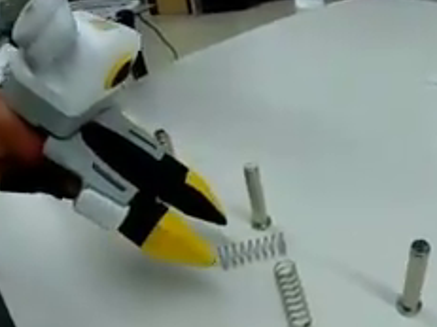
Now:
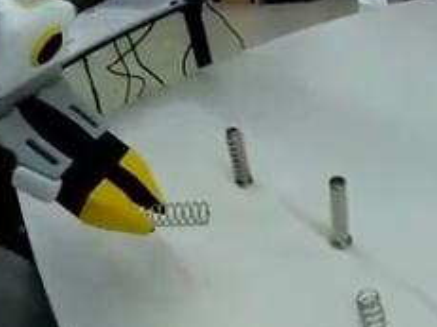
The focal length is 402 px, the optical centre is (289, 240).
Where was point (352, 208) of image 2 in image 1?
[267, 192]
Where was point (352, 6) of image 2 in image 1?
[288, 10]
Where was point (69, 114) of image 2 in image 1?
moved
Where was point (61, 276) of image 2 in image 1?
[13, 280]
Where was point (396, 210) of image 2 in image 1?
[313, 193]
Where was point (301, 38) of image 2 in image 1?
[231, 45]
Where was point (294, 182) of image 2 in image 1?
[219, 176]
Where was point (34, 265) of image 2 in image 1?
out of view
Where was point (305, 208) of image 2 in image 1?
[229, 198]
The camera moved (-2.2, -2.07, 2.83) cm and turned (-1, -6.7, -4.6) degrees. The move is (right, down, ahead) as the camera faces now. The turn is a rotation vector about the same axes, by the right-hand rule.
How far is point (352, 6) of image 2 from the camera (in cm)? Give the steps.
Match in image 1: (288, 10)
Lens distortion: too large to triangulate
Depth by eye ≈ 392.4 cm
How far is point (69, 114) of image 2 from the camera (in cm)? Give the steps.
Match in image 1: it moved, so can't triangulate
Depth by eye ≈ 23.5 cm
